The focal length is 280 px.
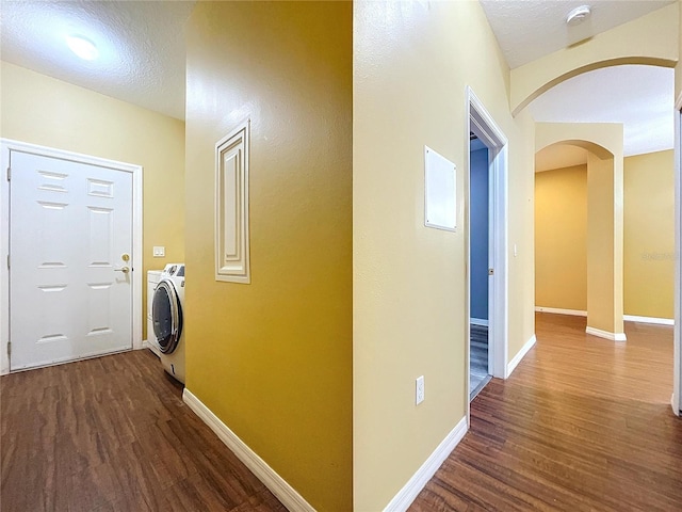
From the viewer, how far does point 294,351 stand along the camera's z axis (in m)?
1.09

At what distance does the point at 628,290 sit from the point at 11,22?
767cm

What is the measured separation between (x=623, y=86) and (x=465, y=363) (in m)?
3.01

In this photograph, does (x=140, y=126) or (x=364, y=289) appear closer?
(x=364, y=289)

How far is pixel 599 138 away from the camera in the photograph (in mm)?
3252

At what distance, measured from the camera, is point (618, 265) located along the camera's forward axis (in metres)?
3.35

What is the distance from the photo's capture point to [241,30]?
4.67 ft

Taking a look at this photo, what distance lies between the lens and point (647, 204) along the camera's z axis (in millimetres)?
4320

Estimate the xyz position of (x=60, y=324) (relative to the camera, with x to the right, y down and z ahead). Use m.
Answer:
(-2.59, 0.63, 2.58)

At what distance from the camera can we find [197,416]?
1771 mm

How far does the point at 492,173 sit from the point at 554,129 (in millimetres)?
1760

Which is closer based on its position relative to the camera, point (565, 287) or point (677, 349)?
point (677, 349)

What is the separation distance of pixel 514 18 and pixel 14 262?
14.0ft

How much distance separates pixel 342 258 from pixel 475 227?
153 inches

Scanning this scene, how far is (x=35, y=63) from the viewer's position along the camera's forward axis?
2.36 meters

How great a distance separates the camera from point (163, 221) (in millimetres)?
3219

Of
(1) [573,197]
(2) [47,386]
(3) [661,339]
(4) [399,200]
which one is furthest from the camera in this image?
(1) [573,197]

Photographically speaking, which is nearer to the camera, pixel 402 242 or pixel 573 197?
pixel 402 242

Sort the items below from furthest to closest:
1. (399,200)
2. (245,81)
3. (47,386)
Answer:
(47,386) > (245,81) > (399,200)

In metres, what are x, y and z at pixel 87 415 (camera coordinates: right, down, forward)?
(-1.59, 1.00, 1.76)

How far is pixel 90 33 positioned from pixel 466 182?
283cm

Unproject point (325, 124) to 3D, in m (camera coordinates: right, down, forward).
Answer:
(-0.05, -0.46, 0.97)

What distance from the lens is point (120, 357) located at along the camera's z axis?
9.04ft
